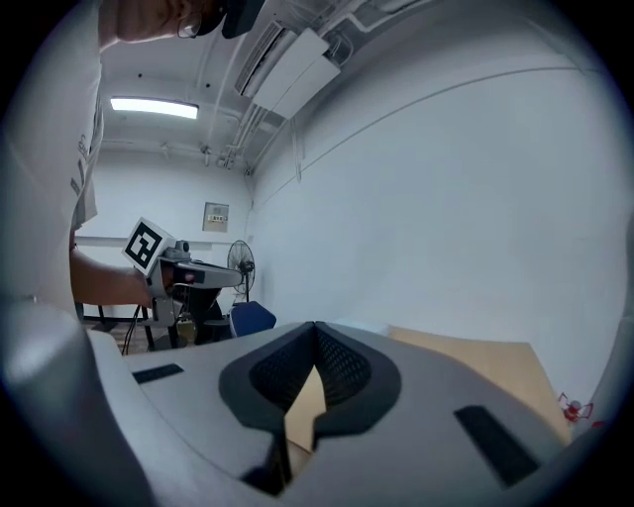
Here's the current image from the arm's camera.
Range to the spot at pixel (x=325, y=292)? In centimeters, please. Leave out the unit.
119.2
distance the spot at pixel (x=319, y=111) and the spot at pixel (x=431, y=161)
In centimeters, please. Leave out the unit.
145.9
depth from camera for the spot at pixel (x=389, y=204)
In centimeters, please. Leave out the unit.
80.7
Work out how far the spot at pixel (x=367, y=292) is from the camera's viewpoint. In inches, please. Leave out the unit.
35.6
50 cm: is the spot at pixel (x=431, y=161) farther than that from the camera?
yes
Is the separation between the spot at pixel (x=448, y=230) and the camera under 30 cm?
no
